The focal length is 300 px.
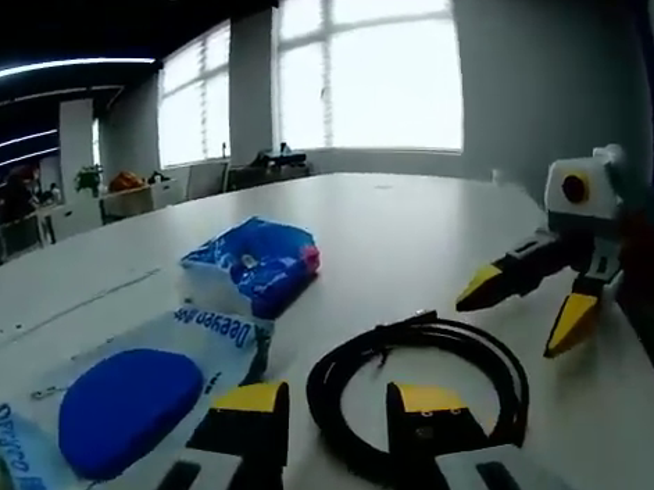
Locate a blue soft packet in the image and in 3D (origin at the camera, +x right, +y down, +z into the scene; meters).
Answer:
(253, 263), at (-0.073, 0.018, 0.285)

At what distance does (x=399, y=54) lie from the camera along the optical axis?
7.067 feet

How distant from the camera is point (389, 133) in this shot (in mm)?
2435

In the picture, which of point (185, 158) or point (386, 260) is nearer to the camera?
point (386, 260)

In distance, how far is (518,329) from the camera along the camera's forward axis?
0.210 meters

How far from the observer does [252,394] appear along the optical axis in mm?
95

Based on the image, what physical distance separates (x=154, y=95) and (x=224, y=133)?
1962 millimetres

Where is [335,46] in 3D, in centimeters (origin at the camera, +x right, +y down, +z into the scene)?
(5.0, -197.7, 244.5)

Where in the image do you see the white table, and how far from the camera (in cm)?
(364, 222), 57.9 cm

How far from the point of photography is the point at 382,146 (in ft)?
8.210

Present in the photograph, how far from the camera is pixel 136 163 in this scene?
4.465 meters

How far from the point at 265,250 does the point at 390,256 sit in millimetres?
180

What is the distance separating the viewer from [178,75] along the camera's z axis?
3.766m

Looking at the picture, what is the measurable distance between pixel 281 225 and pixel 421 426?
271 millimetres

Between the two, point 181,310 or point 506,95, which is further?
point 506,95

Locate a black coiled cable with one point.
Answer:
(417, 379)

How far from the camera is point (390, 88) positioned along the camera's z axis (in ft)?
7.524

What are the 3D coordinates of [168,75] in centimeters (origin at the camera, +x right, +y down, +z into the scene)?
(-277.4, -288.9, 389.9)

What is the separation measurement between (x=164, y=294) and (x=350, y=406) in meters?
0.251

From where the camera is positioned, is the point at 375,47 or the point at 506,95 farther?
the point at 375,47
